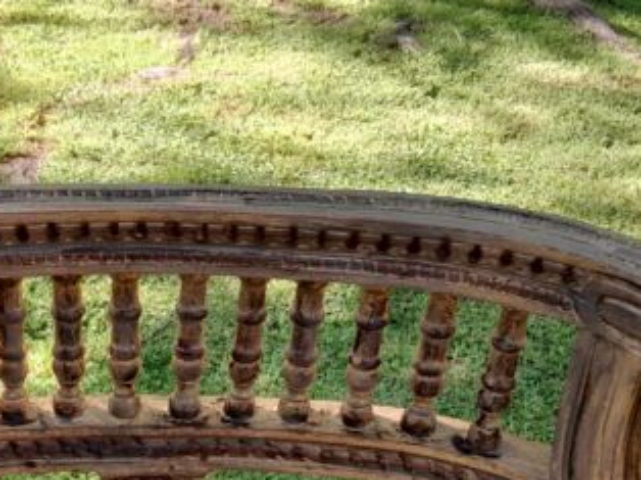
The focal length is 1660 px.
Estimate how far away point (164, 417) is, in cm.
88.6
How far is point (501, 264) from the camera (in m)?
0.79
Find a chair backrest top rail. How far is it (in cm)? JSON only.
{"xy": [141, 240], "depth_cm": 81.5}
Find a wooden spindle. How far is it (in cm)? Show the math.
Location: (497, 385)
Edge pixels: (476, 454), (517, 311)
Apparent span = sqrt((517 - 476)^2 + (454 - 311)^2) = 149 px
Real span: about 7.4 cm
Depth = focal length * real span / apparent span = 1660 * 7.4 / 149 = 82.4 cm
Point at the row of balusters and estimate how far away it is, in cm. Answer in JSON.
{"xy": [184, 360], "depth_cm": 86.3}
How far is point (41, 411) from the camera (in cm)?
88.3
